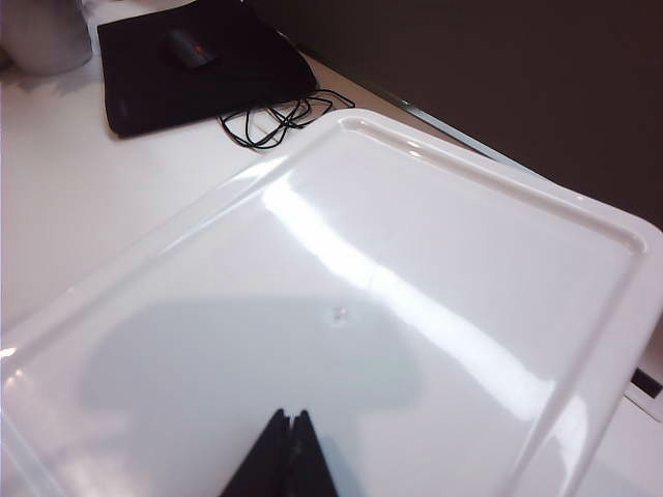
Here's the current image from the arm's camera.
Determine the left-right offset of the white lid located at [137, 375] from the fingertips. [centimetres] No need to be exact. Left 4 cm
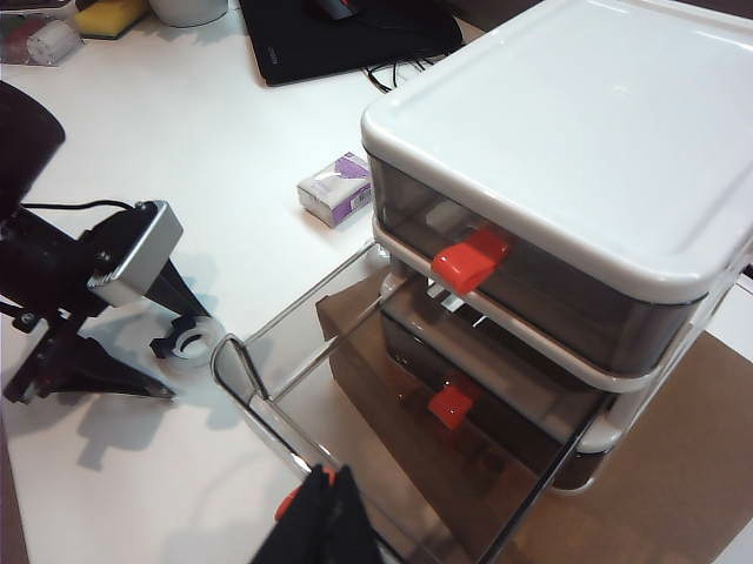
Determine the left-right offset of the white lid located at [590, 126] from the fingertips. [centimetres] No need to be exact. Right 8 cm
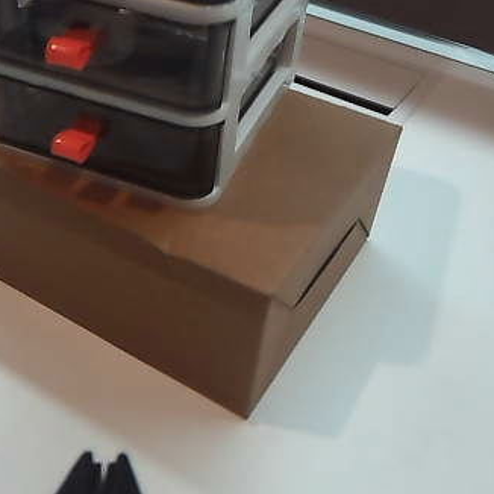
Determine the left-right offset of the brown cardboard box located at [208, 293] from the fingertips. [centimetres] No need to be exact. Right 2 cm
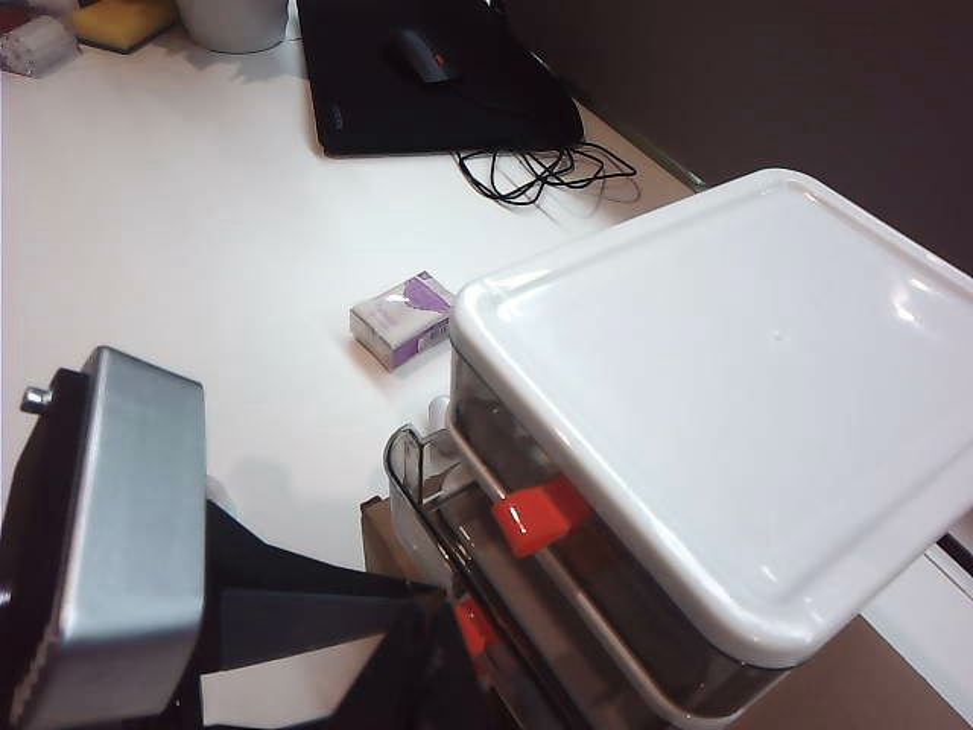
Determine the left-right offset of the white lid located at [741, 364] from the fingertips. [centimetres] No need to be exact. Right 8 cm
